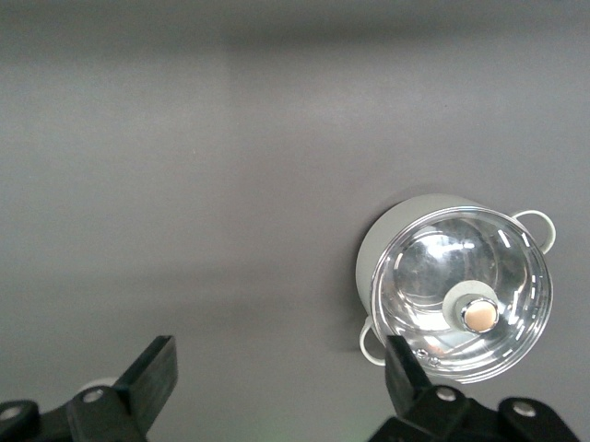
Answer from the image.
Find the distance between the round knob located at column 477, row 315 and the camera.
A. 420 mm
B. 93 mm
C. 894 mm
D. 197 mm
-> A. 420 mm
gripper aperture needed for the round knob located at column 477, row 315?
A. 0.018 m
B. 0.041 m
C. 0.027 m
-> B. 0.041 m
